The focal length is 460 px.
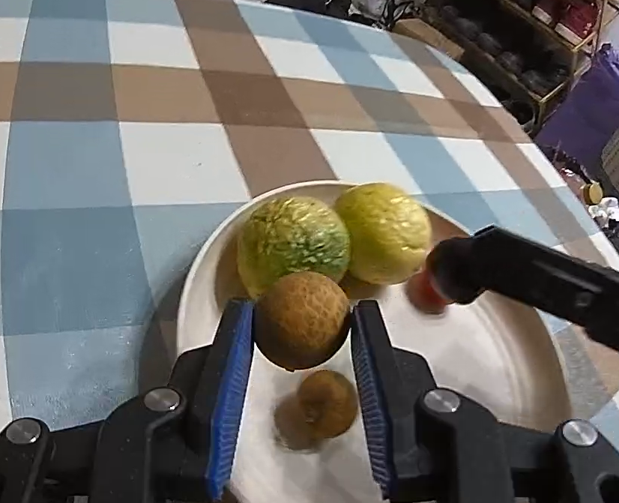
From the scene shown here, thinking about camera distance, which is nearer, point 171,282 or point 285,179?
point 171,282

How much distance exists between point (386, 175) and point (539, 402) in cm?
18.2

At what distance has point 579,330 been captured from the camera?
0.294 meters

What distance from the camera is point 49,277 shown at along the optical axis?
6.81 inches

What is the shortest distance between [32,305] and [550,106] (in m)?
1.673

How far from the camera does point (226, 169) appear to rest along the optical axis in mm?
257

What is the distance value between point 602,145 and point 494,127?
1025 millimetres

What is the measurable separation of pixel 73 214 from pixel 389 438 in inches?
7.09

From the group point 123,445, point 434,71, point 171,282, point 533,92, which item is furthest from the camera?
point 533,92

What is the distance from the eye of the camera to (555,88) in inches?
54.35

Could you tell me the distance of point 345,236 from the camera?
0.196 meters

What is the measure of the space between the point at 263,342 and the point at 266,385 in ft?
0.214

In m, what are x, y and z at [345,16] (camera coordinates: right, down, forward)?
(0.137, -0.875, 1.564)

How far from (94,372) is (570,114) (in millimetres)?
1556

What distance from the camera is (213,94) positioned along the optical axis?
297 mm

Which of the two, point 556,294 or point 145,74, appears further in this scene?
point 145,74

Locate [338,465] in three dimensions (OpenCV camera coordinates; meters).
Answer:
(0.012, 0.087, 0.171)

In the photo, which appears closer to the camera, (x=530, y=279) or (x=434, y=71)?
(x=530, y=279)

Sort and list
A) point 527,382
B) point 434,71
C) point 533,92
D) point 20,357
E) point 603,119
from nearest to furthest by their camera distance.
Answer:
1. point 20,357
2. point 527,382
3. point 434,71
4. point 603,119
5. point 533,92

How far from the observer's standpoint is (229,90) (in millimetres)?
306

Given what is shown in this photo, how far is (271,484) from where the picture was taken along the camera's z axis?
6.00 inches

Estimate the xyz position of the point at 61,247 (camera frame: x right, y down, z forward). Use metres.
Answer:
(-0.109, 0.001, 0.184)

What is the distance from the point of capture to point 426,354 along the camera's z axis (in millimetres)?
224
